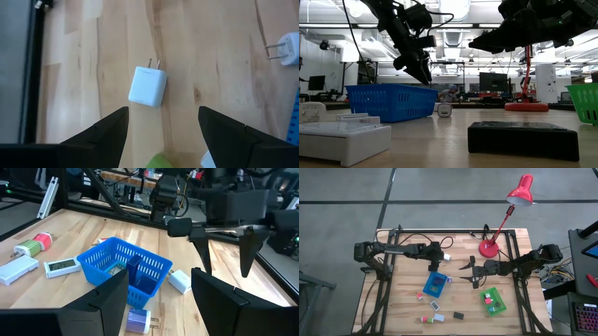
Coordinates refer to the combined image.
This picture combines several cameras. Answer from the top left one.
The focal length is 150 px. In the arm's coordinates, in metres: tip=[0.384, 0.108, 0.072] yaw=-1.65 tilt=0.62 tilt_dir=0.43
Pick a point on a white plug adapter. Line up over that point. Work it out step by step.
White plug adapter: pixel (148, 86)
Going straight down, the gripper lands at: (181, 112)
Error right in the picture ≈ -0.035 m
Error up in the picture ≈ 0.031 m
Picture right, in the arm's axes = (cos(yaw), sin(yaw)) = (cos(-1.65), sin(-1.65)) = (-0.079, -0.997)
Picture up, in the arm's axes = (-sin(yaw), cos(yaw)) = (0.997, -0.079)
Move = error right * picture right + error up * picture up = -0.035 * (-0.079, -0.997) + 0.031 * (0.997, -0.079) = (0.034, 0.032) m
New position = tip + move = (0.384, 0.108) + (0.034, 0.032) = (0.418, 0.140) m
Length of the move = sqrt(0.034^2 + 0.032^2) = 0.047 m
Lined up before moving (within 0.02 m)? 0.047 >= 0.02, so no
